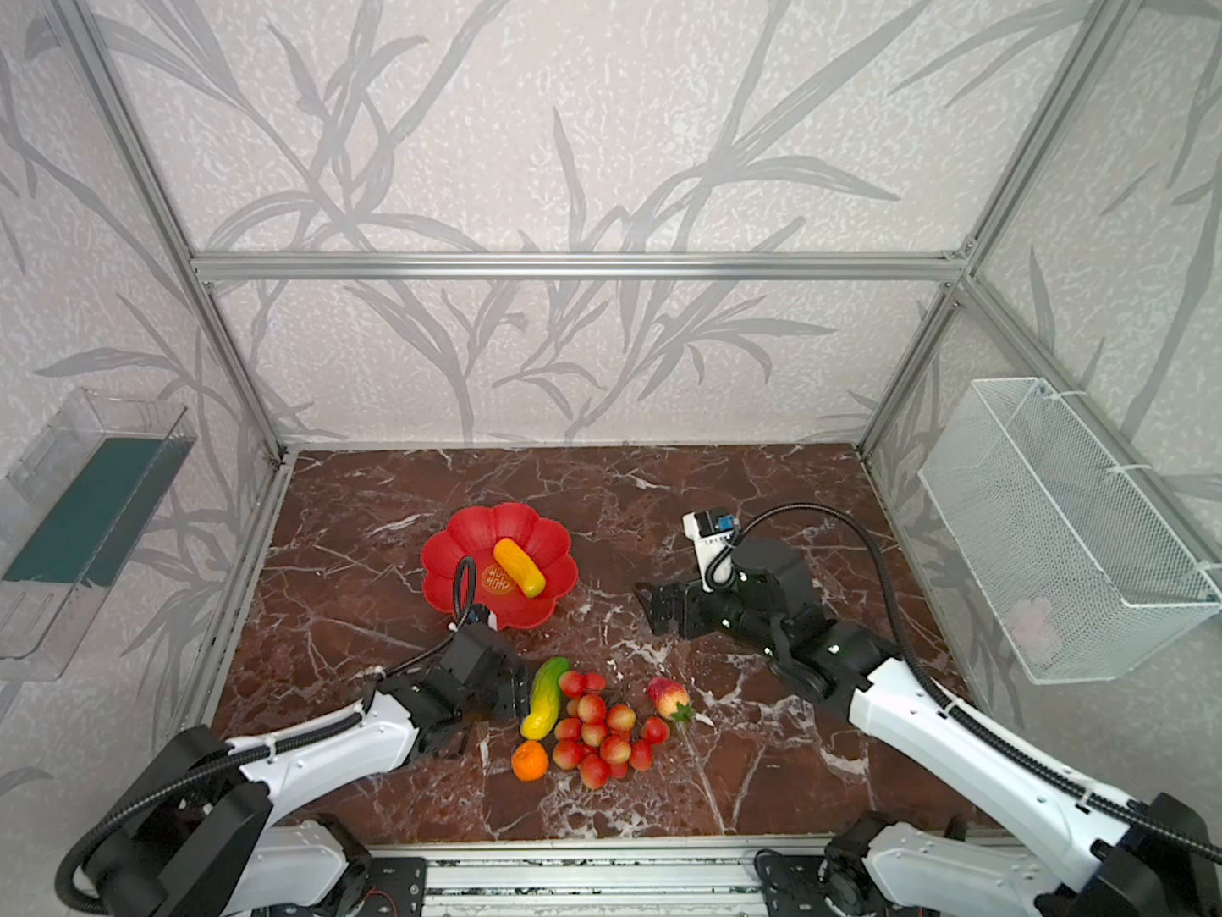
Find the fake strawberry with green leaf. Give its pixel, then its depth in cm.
(670, 698), 87.0 cm
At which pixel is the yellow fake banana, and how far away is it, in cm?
(507, 552), 103.4 cm
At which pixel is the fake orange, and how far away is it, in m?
(529, 760), 0.816 m
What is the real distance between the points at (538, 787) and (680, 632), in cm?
31.0
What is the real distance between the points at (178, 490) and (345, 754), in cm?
64.0
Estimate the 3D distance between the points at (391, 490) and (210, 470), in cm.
30.4
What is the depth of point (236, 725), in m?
0.89
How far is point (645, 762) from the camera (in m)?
0.83
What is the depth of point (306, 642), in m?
0.97
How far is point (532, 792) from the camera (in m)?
0.83
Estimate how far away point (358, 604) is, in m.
1.01
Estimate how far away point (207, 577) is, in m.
1.04
